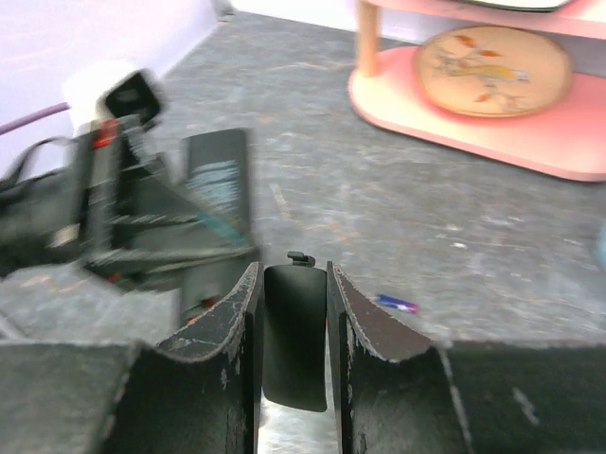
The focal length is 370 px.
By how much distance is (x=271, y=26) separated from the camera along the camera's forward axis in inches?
28.84

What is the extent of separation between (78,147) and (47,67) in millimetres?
502

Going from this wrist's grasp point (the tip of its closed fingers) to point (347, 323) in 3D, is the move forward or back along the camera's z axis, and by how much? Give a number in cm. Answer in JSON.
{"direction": "back", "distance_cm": 6.1}

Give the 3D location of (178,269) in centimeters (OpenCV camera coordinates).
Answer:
(-7.0, 2.4, 21.0)

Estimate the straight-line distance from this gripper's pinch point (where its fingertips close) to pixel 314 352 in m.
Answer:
0.03

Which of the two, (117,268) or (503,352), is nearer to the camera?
(503,352)

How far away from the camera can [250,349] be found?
8.8 centimetres

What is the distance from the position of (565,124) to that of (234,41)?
586 mm

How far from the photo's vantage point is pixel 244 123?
1.940ft

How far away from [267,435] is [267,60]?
602 millimetres

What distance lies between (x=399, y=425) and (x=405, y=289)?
370 millimetres

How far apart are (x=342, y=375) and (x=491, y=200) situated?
0.43m

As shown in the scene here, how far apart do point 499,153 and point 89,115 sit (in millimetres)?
447

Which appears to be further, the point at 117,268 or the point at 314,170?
the point at 314,170

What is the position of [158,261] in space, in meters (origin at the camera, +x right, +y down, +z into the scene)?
(-0.077, 0.018, 0.198)

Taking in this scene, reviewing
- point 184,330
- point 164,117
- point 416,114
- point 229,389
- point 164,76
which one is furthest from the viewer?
point 164,76

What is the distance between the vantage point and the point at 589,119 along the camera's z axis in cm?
46.0

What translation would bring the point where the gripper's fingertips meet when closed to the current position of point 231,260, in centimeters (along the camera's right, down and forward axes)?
(-3.6, 0.0, 5.5)

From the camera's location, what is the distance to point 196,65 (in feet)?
2.30

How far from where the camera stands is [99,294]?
1.517 feet

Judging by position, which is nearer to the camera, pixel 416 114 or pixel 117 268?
pixel 117 268

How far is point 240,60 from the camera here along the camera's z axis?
0.69m

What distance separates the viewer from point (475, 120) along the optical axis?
0.49 meters

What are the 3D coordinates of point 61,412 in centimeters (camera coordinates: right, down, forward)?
(-2.0, 1.6, 3.1)

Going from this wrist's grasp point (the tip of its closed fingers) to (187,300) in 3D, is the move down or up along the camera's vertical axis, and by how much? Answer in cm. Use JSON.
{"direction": "down", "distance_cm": 2.1}

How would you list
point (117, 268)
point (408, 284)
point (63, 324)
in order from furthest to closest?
point (63, 324) → point (408, 284) → point (117, 268)

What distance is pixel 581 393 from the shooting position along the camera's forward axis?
0.03 m
